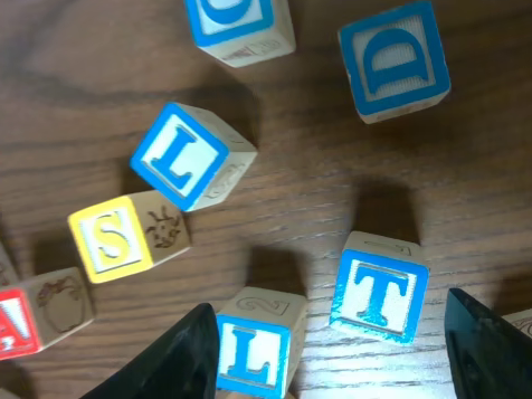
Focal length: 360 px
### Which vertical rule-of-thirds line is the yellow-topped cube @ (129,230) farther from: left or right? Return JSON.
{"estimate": "right"}

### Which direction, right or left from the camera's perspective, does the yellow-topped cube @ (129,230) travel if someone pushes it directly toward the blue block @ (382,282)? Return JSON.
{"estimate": "right"}

